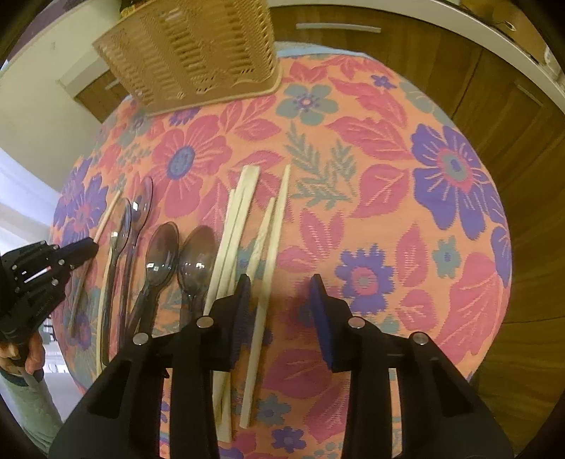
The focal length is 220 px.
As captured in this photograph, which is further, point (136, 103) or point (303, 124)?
point (136, 103)

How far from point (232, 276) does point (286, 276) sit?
0.120ft

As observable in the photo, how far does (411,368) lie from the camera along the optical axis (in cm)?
5.6

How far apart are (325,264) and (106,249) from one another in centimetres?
21.1

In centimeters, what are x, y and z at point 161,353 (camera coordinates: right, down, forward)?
(-4.7, 4.8, 6.5)

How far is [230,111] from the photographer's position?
0.196m

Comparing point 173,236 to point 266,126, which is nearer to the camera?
point 173,236

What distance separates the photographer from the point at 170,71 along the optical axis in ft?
0.520

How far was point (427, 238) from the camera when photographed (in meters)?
0.131

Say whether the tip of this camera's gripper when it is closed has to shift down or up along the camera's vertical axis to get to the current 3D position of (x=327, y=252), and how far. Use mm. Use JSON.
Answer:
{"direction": "up", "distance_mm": 21}

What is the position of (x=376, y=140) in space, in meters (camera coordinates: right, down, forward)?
(0.082, -0.076, 0.161)

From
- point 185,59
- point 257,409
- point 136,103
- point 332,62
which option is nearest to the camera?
point 257,409

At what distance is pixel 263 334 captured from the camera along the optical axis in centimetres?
13.0

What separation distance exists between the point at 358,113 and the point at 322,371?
0.214 meters

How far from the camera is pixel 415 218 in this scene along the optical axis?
13.7 cm

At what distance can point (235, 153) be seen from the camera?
0.176 m

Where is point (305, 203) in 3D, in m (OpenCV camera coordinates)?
(0.018, -0.019, 0.153)

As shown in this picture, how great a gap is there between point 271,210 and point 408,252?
0.335 ft

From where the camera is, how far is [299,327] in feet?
0.421

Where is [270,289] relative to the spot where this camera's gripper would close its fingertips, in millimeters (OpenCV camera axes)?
(-8, 3, 9)

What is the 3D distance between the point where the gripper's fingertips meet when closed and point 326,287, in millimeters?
28

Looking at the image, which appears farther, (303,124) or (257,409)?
(303,124)

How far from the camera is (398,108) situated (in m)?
0.170

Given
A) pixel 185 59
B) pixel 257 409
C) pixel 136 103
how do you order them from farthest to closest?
pixel 136 103
pixel 185 59
pixel 257 409

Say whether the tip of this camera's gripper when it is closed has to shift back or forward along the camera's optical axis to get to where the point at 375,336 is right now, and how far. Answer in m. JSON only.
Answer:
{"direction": "back", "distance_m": 0.060}

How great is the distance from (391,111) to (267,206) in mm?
155

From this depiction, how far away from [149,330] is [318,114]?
0.236 metres
